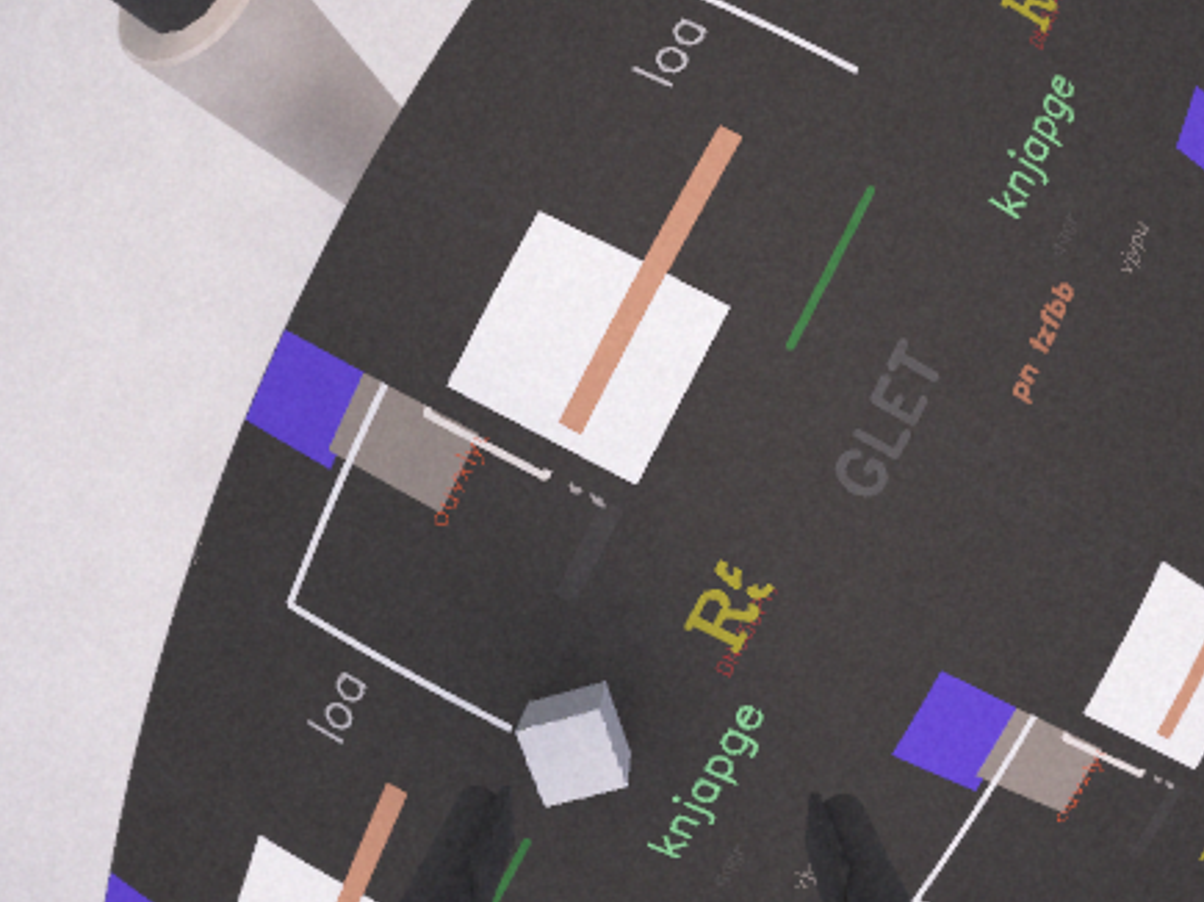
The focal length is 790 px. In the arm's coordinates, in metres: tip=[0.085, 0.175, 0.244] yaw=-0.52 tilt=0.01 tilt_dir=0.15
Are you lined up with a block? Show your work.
Block: pixel (574, 745)
Going straight down, the gripper lands at: (661, 623)
Gap right in the picture ≈ -0.033 m
Gap up in the picture ≈ -0.042 m
Picture right, in the arm's axes = (cos(yaw), sin(yaw)) = (cos(-0.52), sin(-0.52)) = (0.868, -0.497)
Picture up, in the arm's axes = (-sin(yaw), cos(yaw)) = (0.497, 0.868)
Move = gap right × picture right + gap up × picture up = -0.033 × (0.868, -0.497) + (-0.042) × (0.497, 0.868) = (-0.050, -0.020) m
New position = tip + move = (0.085, 0.175) + (-0.050, -0.020) = (0.035, 0.155) m
Length of the move = √((-0.050)² + (-0.020)²) = 0.054 m
Lined up (within 0.02 m)? 0.054 ≥ 0.02, so no
